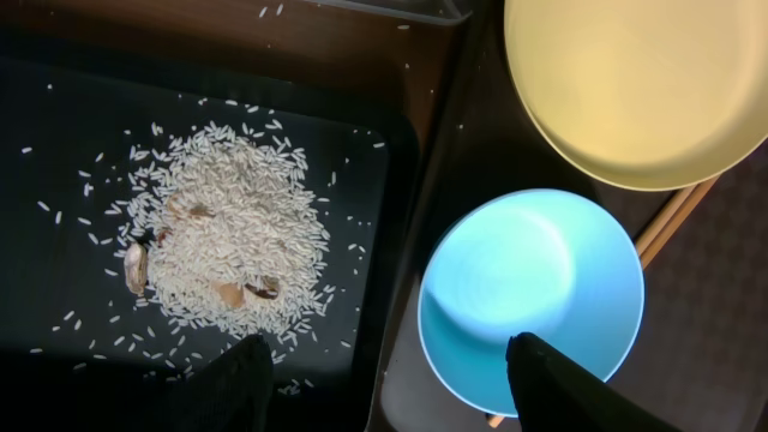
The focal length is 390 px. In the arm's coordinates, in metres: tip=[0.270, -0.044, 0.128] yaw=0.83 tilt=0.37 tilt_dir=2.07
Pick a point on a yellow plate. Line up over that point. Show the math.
Yellow plate: at (641, 71)
Where the gripper would land: (355, 250)
Offset right in the picture ≈ 0.172 m
Offset up in the picture ≈ 0.108 m
Picture right, in the arm's axes = (cos(yaw), sin(yaw)) = (cos(0.83), sin(0.83)) = (0.675, 0.738)
Picture up, in the arm's axes = (-sin(yaw), cos(yaw)) = (-0.738, 0.675)
Move = offset right × picture right + offset up × picture up = 0.172 × (0.675, 0.738) + 0.108 × (-0.738, 0.675) = (0.036, 0.200) m
New position = tip + move = (0.270, -0.044) + (0.036, 0.200) = (0.306, 0.156) m
Length of the move = √(0.036² + 0.200²) = 0.203 m
Lined up already (within 0.02 m)? 0.203 ≥ 0.02, so no
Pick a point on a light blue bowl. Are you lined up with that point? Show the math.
Light blue bowl: at (534, 269)
Where the gripper would land: (355, 250)
Offset right in the picture ≈ 0.110 m
Offset up in the picture ≈ -0.013 m
Picture right, in the arm's axes = (cos(yaw), sin(yaw)) = (cos(0.83), sin(0.83)) = (0.675, 0.738)
Picture up, in the arm's axes = (-sin(yaw), cos(yaw)) = (-0.738, 0.675)
Move = offset right × picture right + offset up × picture up = 0.110 × (0.675, 0.738) + (-0.013) × (-0.738, 0.675) = (0.084, 0.072) m
New position = tip + move = (0.270, -0.044) + (0.084, 0.072) = (0.354, 0.028) m
Length of the move = √(0.084² + 0.072²) = 0.111 m
Lined up (within 0.02 m)? 0.111 ≥ 0.02, so no
